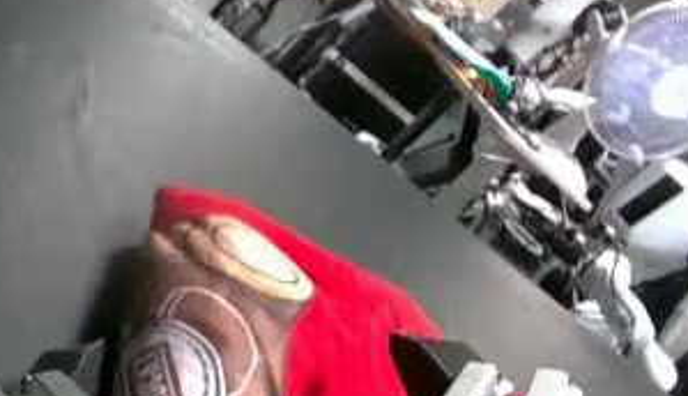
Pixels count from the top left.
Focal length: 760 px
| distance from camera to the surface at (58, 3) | 0.377 m |
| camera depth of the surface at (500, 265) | 0.709 m |
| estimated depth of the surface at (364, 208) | 0.525 m |
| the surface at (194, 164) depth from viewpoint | 0.369 m |
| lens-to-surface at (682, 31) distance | 1.744 m |
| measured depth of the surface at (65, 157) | 0.283 m |
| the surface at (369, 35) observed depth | 4.112 m |
